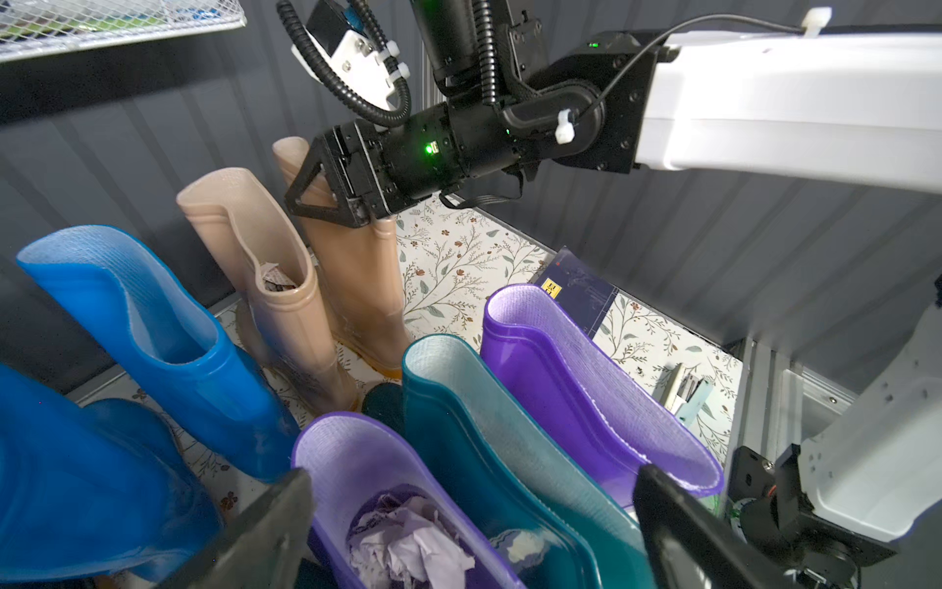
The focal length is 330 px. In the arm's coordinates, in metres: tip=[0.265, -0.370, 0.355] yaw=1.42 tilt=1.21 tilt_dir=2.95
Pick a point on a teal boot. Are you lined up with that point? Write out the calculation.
Teal boot: pixel (484, 409)
Where the gripper would land if lowered vertically: (455, 531)
Gap right in the picture ~ 0.015 m
Gap up in the picture ~ 0.052 m
Picture right, in the arm's axes = (cos(yaw), sin(yaw)) = (cos(1.42), sin(1.42)) = (0.150, 0.989)
Picture up, in the arm's axes = (-sin(yaw), cos(yaw)) = (-0.989, 0.150)
Move = gap right * picture right + gap up * picture up = 0.015 * (0.150, 0.989) + 0.052 * (-0.989, 0.150) = (-0.049, 0.023) m
Target = tip + move = (0.265, -0.370) + (-0.049, 0.023) = (0.216, -0.347) m
Length of the move = sqrt((-0.049)**2 + 0.023**2) = 0.054 m
Lined up (within 0.02 m)? 0.054 >= 0.02, so no
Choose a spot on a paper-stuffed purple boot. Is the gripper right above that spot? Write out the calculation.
Paper-stuffed purple boot: pixel (347, 460)
Where the gripper would land if lowered vertically: (455, 531)
Gap right in the picture ~ -0.062 m
Gap up in the picture ~ 0.037 m
Picture right, in the arm's axes = (cos(yaw), sin(yaw)) = (cos(1.42), sin(1.42)) = (0.150, 0.989)
Picture up, in the arm's axes = (-sin(yaw), cos(yaw)) = (-0.989, 0.150)
Move = gap right * picture right + gap up * picture up = -0.062 * (0.150, 0.989) + 0.037 * (-0.989, 0.150) = (-0.046, -0.056) m
Target = tip + move = (0.265, -0.370) + (-0.046, -0.056) = (0.219, -0.426) m
Length of the move = sqrt((-0.046)**2 + (-0.056)**2) = 0.072 m
Lined up (within 0.02 m)? 0.072 >= 0.02, so no
